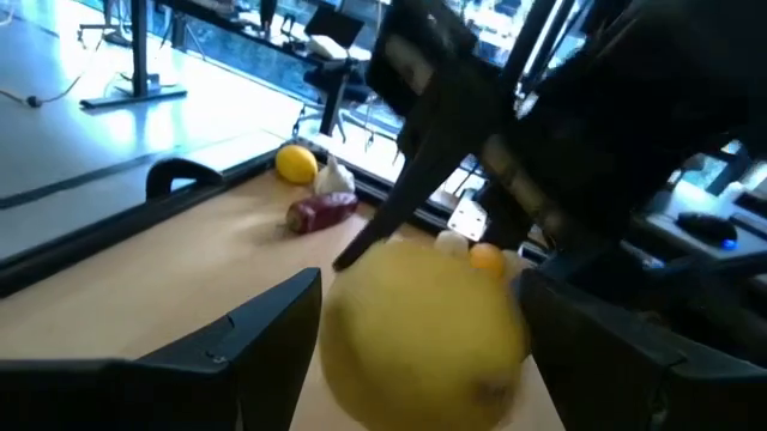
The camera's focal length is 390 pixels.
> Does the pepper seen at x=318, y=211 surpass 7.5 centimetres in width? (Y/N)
N.
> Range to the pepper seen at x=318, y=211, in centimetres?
47.9
